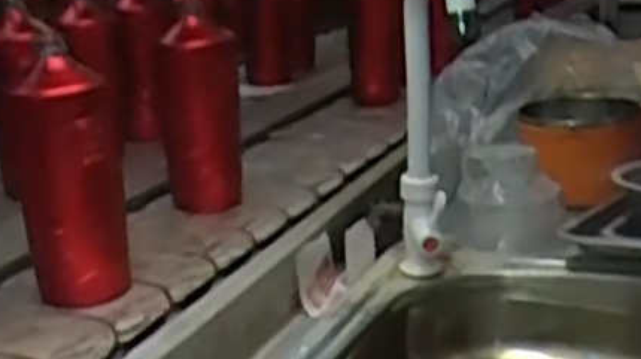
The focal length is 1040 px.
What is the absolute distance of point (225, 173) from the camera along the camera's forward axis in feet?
3.549

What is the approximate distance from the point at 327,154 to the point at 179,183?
23.7cm

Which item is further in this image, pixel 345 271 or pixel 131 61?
pixel 131 61

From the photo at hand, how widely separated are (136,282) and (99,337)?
4.32 inches

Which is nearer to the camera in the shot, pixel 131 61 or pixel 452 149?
pixel 452 149

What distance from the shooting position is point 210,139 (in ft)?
3.513

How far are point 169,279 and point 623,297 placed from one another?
1.304ft

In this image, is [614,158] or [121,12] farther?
[121,12]

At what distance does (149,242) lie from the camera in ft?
3.248

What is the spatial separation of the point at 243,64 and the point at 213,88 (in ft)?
2.394

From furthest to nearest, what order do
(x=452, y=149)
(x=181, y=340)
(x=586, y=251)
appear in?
(x=452, y=149) > (x=586, y=251) > (x=181, y=340)

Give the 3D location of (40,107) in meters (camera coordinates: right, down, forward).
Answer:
(-0.210, -0.054, 0.809)

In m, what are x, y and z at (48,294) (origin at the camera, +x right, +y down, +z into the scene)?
(-0.222, 0.094, 0.876)

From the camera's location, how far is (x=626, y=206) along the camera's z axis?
0.983 metres

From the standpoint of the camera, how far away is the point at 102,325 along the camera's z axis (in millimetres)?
811

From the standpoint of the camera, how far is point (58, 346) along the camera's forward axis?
780 millimetres

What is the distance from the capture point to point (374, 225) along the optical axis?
998mm

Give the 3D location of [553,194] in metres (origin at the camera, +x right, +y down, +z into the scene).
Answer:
(0.228, 0.014, 1.002)

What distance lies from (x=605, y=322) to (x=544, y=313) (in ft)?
0.193

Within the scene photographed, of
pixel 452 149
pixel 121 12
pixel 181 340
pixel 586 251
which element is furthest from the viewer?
pixel 121 12

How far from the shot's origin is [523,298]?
0.954 m

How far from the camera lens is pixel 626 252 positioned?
879mm

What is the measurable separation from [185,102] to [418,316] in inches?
12.68
